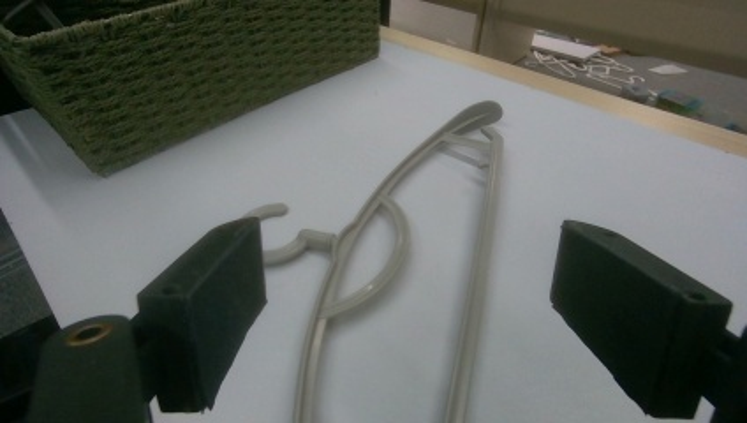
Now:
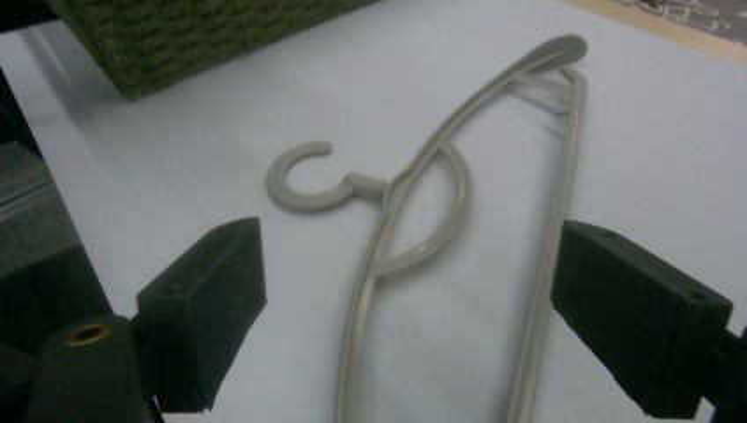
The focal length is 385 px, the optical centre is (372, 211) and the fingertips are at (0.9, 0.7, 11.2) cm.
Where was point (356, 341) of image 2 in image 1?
[311, 373]
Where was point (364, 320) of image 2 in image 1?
[317, 356]
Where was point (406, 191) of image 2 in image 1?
[353, 241]
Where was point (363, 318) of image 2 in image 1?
[317, 354]
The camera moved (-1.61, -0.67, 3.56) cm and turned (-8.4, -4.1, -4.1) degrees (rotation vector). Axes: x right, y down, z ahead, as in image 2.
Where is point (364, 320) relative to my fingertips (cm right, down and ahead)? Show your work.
Match in image 1: (317, 356)
Lens distortion: small
Without the rotation = (317, 356) rotated by (8.4, 4.1, 4.1) degrees = (339, 291)
Parallax in y = 291 - 320 = -29 px
Pixels from centre = 291 - 211 = 80 px
Depth = (focal length * move down - pixels from centre * move ahead) / parallax = (385 * (-0.67) - 80 * 3.56) / (-29) = (-257.95 - 284.8) / (-29) = -542.75 / (-29) = 18.7 cm
Right of the camera = (x - centre x) * depth / focal length = (364 - 372) * 18.7 / 385 = -0.4 cm
Down from the camera = (y - centre y) * depth / focal length = (320 - 211) * 18.7 / 385 = 5.3 cm
From the fingertips = (right, down, depth) - fingertips = (-0.4, 5.3, 18.7) - (0.9, 0.7, 11.2) = (-1.3, 4.6, 7.5) cm
Is that point where the fingertips would close? no
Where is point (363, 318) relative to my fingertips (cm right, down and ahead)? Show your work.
Match in image 1: (317, 354)
Lens distortion: small
Without the rotation = (317, 354) rotated by (8.4, 4.1, 4.1) degrees = (339, 289)
Parallax in y = 289 - 318 = -29 px
Pixels from centre = 289 - 211 = 78 px
Depth = (focal length * move down - pixels from centre * move ahead) / parallax = (385 * (-0.67) - 78 * 3.56) / (-29) = (-257.95 - 277.68) / (-29) = -535.63 / (-29) = 18.5 cm
Right of the camera = (x - centre x) * depth / focal length = (363 - 372) * 18.5 / 385 = -0.4 cm
Down from the camera = (y - centre y) * depth / focal length = (318 - 211) * 18.5 / 385 = 5.1 cm
From the fingertips = (right, down, depth) - fingertips = (-0.4, 5.1, 18.5) - (0.9, 0.7, 11.2) = (-1.3, 4.4, 7.3) cm
Is that point where the fingertips would close? no
